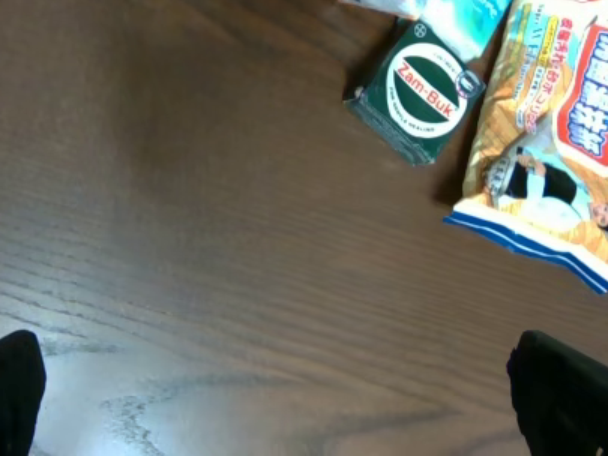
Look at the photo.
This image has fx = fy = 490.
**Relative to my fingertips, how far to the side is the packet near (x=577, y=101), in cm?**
right by 19.0

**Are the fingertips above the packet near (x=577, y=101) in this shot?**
no

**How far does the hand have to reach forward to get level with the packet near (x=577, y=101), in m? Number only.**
0.223

